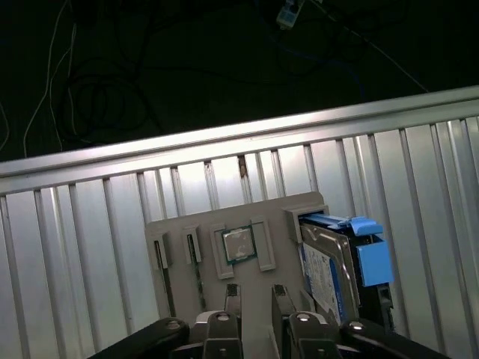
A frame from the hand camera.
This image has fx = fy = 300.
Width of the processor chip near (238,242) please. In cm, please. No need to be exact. 3
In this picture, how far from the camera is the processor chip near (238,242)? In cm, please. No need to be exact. 33
